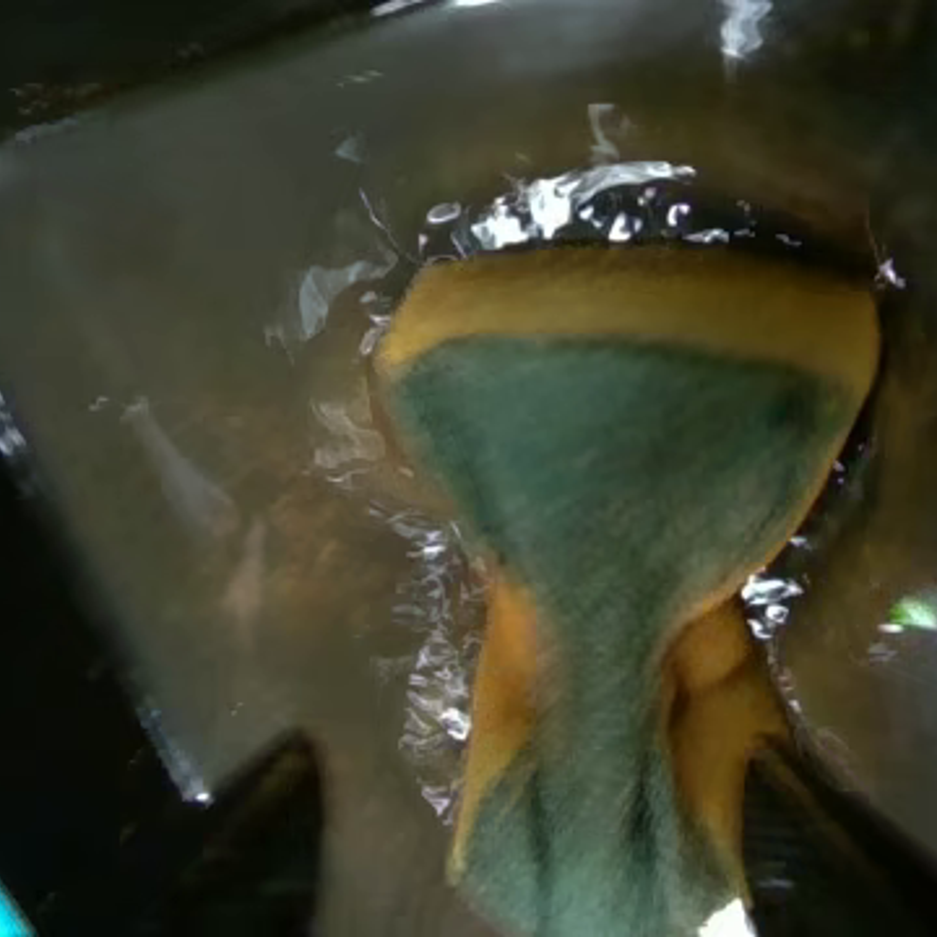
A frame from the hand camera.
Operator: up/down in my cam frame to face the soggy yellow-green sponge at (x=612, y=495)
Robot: up
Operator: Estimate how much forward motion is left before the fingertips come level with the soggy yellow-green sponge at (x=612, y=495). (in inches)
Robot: 0.3 inches
